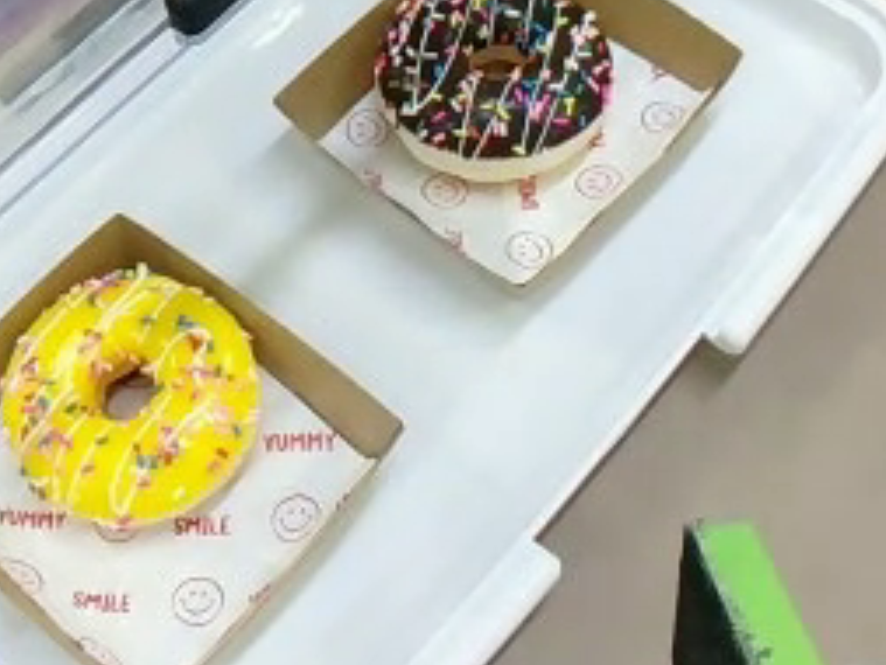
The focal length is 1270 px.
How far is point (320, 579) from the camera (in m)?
0.424
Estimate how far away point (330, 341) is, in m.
0.472
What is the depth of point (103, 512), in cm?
41.9
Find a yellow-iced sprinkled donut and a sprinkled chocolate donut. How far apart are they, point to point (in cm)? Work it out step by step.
Yellow-iced sprinkled donut: at (145, 470), depth ≈ 42.2 cm
Sprinkled chocolate donut: at (488, 61), depth ≈ 48.7 cm
Offset in the image plane ≈ 19.2 cm
Depth offset = 48.7 − 42.2 = 6.5 cm
Total distance = √(offset in the image plane² + depth offset²) = √(19.2² + 6.5²) = 20.3 cm
